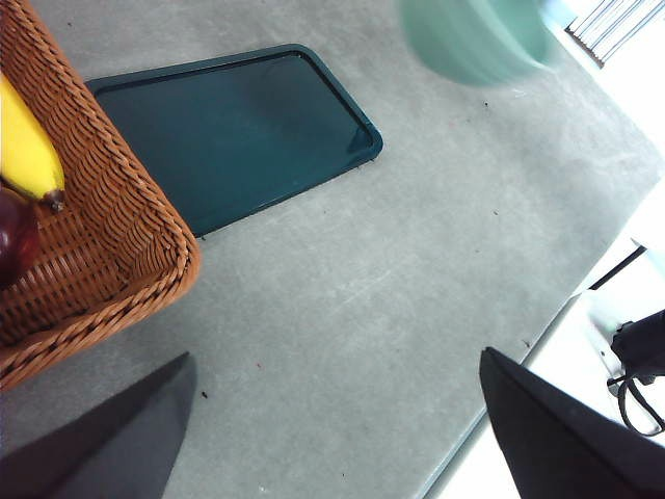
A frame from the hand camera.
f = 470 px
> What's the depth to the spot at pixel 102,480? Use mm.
83 mm.
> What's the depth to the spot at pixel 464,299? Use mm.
471 mm.
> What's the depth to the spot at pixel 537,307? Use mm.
514 mm.
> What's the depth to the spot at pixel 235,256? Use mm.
384 mm.
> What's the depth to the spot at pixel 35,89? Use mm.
333 mm.
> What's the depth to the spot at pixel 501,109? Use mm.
685 mm.
